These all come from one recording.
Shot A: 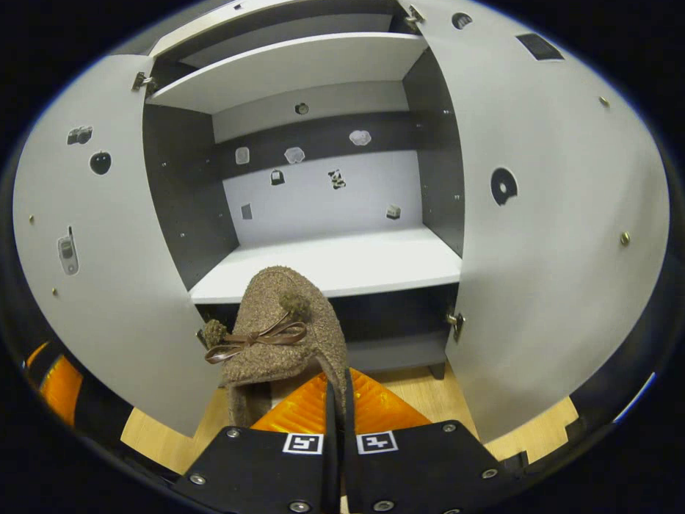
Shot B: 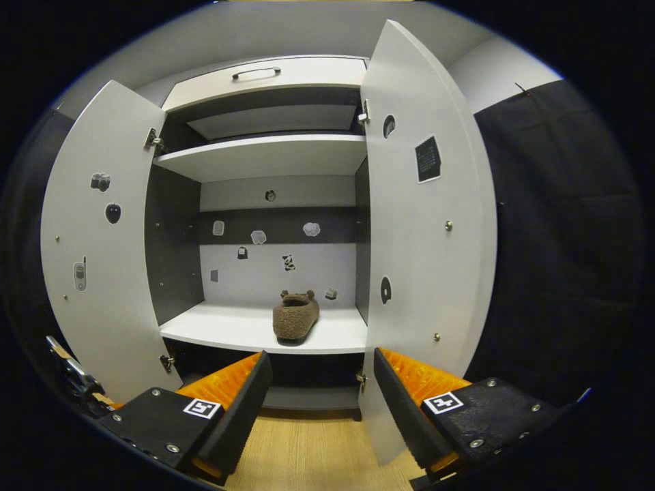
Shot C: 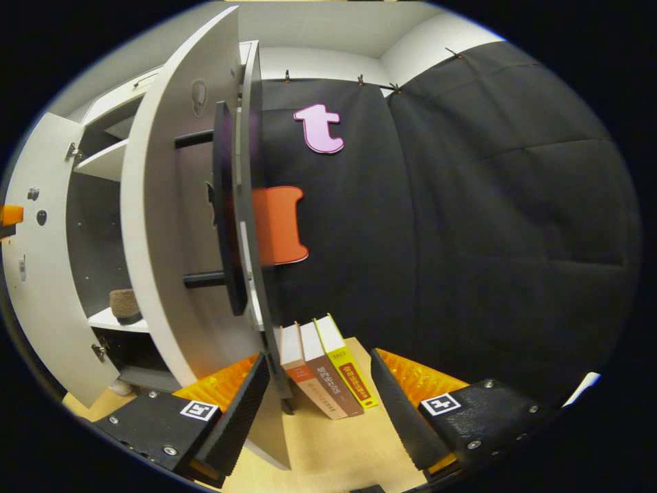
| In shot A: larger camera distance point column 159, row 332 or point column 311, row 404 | Point column 159, row 332. |
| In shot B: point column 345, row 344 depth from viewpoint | 15.2 in. |
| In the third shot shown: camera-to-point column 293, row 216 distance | 32.0 in. |
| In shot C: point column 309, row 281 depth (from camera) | 33.3 in. |
